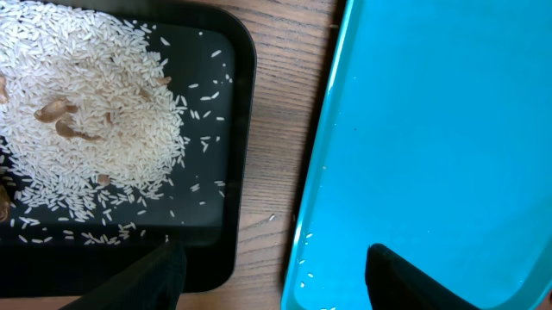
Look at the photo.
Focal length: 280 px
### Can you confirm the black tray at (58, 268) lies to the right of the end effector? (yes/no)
no

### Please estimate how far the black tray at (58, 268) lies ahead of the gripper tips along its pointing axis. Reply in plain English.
Ignoring sideways offset, the black tray at (58, 268) is ahead of the fingertips along the tool axis by 74 millimeters.

